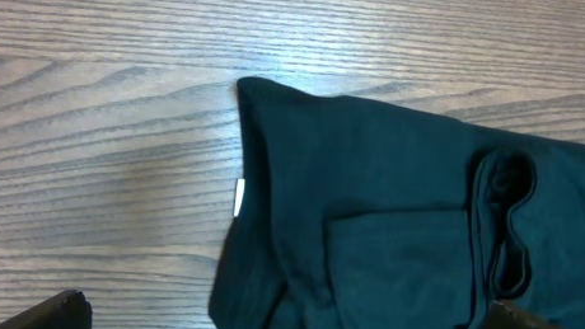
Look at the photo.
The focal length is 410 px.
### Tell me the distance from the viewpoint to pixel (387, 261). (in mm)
300 mm

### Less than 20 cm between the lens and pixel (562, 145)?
nope

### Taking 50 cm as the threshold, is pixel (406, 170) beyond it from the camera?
nope

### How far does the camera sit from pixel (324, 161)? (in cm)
28.9 cm

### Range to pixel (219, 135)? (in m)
0.282 m

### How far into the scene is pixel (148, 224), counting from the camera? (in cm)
27.5 cm

